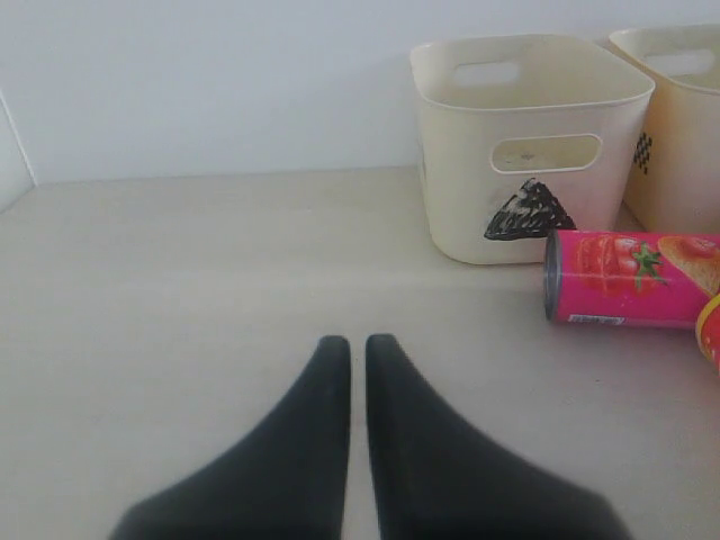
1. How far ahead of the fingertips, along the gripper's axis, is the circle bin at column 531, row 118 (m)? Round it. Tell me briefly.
0.30 m or so.
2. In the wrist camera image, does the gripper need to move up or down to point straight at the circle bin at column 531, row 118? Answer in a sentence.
Camera frame says up.
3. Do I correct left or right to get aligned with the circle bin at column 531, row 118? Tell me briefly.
Right.
